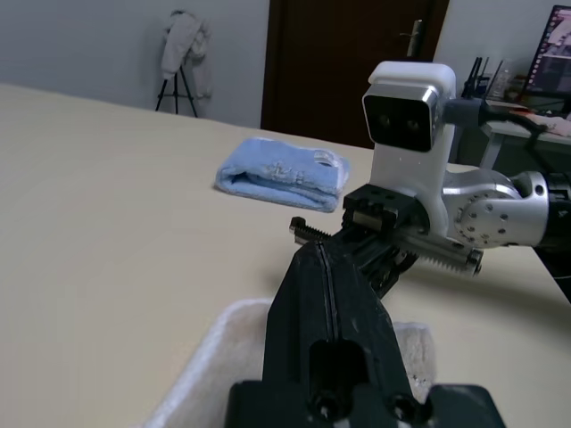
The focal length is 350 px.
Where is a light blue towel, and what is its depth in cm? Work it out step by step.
Position in the image: (266, 169)
Opposite edges: (225, 162), (343, 184)
Size in pixels = √((343 − 225)² + (184 − 162)²) = 120 px
Real size ≈ 15.9 cm
Distance from the camera = focal length × real size / size in pixels = 350 × 15.9 / 120 = 46.4 cm
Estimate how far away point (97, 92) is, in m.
1.891
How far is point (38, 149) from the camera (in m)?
0.542
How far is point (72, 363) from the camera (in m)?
0.234
